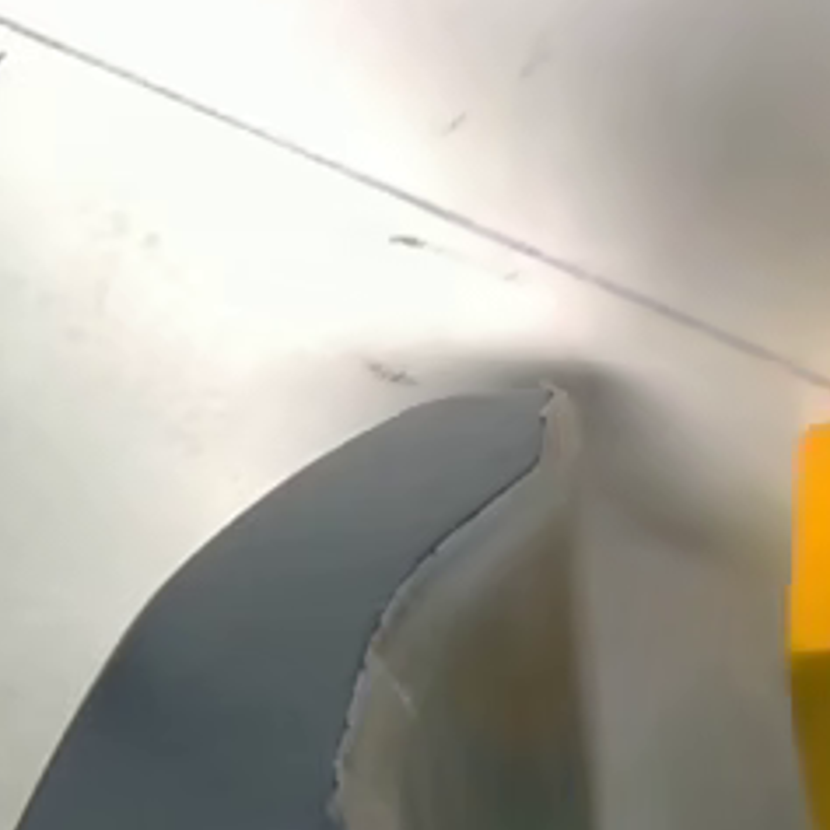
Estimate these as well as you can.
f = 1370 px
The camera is 13.4 cm above the tabletop.
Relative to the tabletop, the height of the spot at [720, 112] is 0.0 cm.
